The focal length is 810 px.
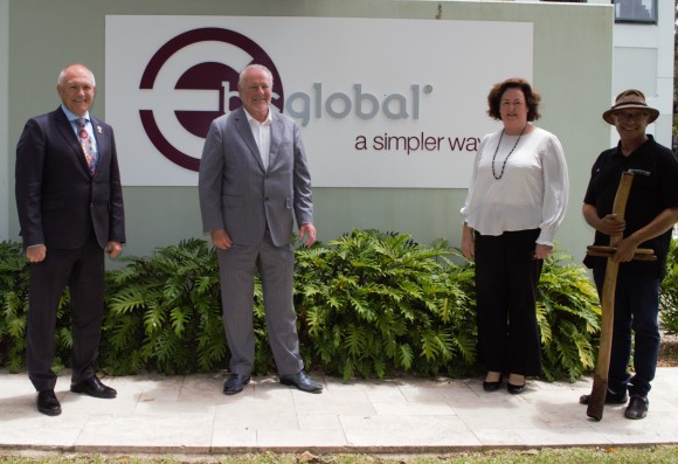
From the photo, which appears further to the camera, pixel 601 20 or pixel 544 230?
pixel 601 20

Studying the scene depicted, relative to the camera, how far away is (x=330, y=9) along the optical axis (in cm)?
653

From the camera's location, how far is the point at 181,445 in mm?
4294

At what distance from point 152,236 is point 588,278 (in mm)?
3538

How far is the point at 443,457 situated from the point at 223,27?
3829 millimetres

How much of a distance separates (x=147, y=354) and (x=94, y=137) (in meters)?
1.54

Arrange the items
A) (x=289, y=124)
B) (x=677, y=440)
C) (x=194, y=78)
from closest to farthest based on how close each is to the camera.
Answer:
(x=677, y=440)
(x=289, y=124)
(x=194, y=78)

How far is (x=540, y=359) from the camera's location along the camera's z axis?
5360 mm

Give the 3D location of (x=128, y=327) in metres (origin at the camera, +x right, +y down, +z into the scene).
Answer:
(-1.46, 0.66, 5.64)

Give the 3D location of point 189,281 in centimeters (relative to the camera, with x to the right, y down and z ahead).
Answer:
(-107, 35, 584)

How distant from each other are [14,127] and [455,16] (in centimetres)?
364

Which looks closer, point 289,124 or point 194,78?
point 289,124

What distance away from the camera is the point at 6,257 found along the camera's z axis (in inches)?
238

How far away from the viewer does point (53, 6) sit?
6458 millimetres

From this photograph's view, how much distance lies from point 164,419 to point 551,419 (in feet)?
7.57

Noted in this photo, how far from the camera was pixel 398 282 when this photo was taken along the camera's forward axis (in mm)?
5814

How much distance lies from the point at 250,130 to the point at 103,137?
913mm

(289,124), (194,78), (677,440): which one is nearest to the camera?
(677,440)

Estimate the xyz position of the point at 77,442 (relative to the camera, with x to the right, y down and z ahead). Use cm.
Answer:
(-138, 111, 431)

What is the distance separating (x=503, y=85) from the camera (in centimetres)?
534

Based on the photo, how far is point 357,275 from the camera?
5.91 m

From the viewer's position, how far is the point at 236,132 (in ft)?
17.1

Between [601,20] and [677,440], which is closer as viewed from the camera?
[677,440]
